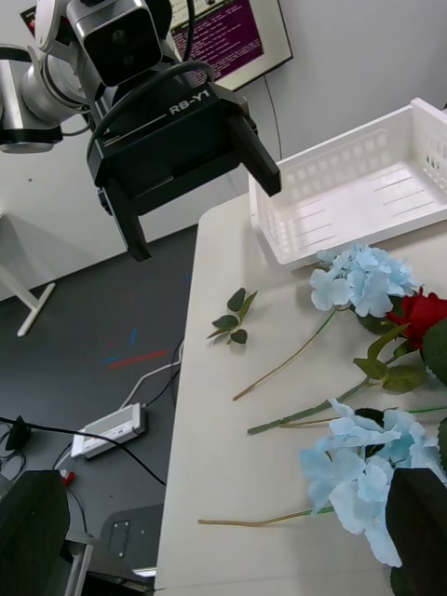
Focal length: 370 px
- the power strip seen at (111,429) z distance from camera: 1.58 m
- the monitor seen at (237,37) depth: 1.78 m
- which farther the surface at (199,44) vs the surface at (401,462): the surface at (199,44)
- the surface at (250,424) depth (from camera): 0.51 m
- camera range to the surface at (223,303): 0.72 m
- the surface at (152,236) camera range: 2.83 m
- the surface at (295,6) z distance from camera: 1.80 m
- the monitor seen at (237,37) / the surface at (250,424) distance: 1.94 m
